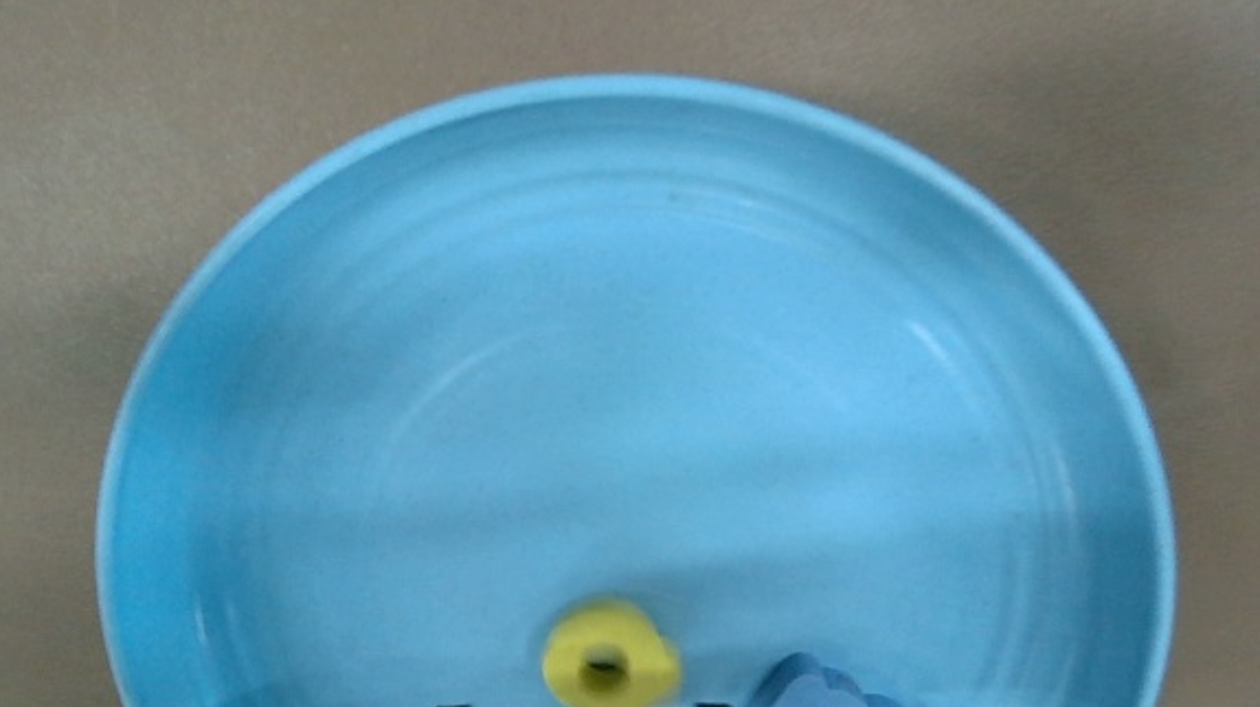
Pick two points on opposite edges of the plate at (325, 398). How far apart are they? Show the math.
Actual size ~ 18.7 cm
Edges: (99, 511), (1171, 511)
Size in the image = 1171 - 99 = 1072 px
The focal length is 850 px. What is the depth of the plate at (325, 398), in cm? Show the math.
Distance = focal length * actual size / size in the image = 850 * 18.7 / 1072 = 14.8 cm
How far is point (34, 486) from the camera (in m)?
0.18
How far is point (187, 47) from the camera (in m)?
0.15
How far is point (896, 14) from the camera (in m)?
0.15
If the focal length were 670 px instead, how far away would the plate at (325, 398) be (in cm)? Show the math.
Distance = focal length * actual size / size in the image = 670 * 18.7 / 1072 = 11.7 cm
